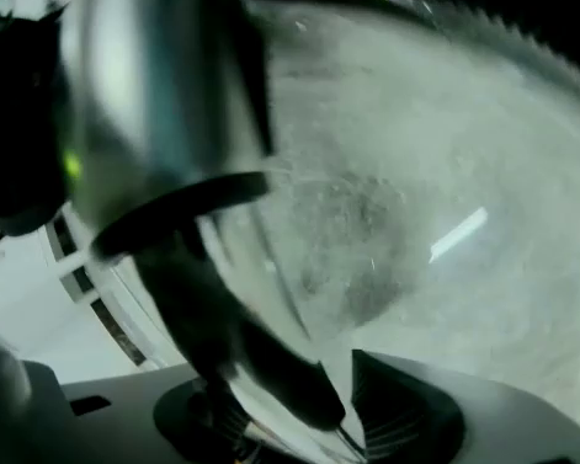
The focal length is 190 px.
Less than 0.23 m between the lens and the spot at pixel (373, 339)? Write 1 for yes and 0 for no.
1

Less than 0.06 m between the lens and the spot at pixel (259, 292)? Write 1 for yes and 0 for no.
0

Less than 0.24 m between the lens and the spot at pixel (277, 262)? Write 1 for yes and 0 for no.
1

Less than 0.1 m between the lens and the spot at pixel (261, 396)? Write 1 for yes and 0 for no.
0

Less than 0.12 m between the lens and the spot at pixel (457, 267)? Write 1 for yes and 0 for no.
1

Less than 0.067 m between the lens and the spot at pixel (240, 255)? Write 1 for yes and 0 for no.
0

